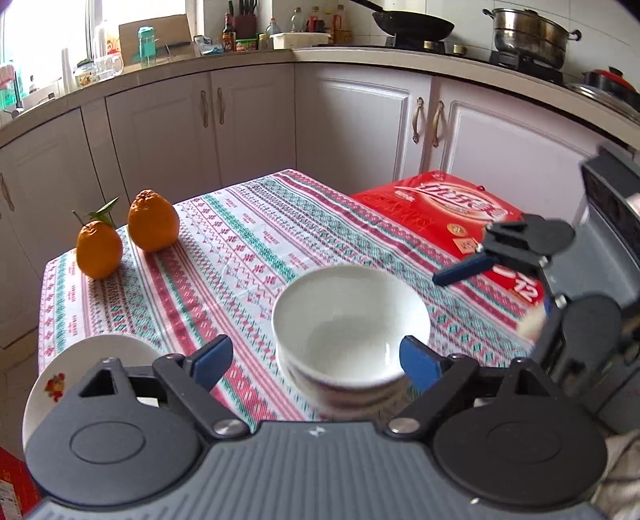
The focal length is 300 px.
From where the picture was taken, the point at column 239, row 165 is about 1.138 meters away.
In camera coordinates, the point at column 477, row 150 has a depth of 0.687 meters.
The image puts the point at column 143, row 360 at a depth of 0.232 meters.
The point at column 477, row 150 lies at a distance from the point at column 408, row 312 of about 0.694 meters.
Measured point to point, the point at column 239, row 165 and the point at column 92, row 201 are 0.601 meters apart.
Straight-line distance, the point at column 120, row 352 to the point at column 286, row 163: 1.198 meters.
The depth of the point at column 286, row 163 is 1.292 meters.
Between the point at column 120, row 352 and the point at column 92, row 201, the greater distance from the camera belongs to the point at column 92, row 201.
